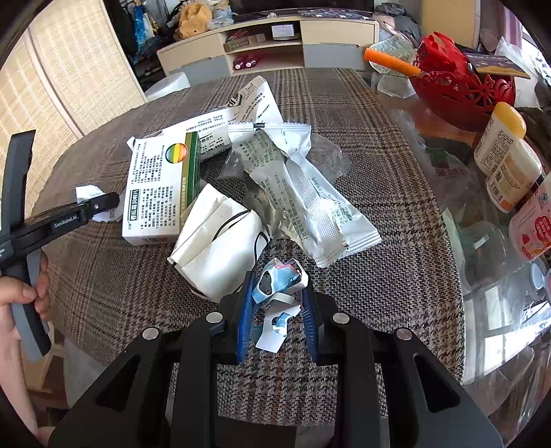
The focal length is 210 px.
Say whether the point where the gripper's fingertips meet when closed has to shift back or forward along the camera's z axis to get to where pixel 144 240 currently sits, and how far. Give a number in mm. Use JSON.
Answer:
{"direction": "forward", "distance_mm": 24}

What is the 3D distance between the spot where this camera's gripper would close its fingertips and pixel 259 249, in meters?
0.03

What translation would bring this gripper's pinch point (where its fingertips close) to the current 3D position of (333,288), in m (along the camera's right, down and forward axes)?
(0.040, 0.006, 0.009)

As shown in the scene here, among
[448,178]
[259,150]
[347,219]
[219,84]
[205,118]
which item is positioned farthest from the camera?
[219,84]

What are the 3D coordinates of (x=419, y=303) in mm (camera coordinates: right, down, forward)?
(105, 55, 120)

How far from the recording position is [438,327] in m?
0.11

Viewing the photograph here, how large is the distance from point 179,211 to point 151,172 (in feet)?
0.15

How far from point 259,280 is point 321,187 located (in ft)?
0.20

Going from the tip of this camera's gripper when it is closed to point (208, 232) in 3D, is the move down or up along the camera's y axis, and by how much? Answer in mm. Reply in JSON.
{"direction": "up", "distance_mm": 33}

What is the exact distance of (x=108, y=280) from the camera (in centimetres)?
16.6

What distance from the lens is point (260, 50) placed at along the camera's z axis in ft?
3.86

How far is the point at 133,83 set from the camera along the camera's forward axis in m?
0.78

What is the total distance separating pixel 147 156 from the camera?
159 millimetres

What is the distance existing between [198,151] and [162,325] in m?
0.15

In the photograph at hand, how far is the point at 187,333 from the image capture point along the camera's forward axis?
65 mm

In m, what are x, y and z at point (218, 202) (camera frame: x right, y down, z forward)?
(-0.035, -0.015, 0.128)

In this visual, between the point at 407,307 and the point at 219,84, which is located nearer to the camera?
the point at 407,307

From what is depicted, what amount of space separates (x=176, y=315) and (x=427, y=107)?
1.376 ft

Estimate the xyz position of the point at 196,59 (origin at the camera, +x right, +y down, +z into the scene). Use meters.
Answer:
(-0.532, -1.135, 1.031)

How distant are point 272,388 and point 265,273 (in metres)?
0.08

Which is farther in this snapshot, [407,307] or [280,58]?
[280,58]

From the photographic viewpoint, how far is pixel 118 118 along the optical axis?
1.374 ft

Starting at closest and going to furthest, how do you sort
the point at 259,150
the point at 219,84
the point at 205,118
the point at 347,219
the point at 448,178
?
the point at 347,219 → the point at 259,150 → the point at 205,118 → the point at 448,178 → the point at 219,84

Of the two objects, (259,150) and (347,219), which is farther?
(259,150)

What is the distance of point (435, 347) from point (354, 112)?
0.908 ft

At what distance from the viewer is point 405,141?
0.644 ft

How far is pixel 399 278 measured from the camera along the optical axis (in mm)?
132
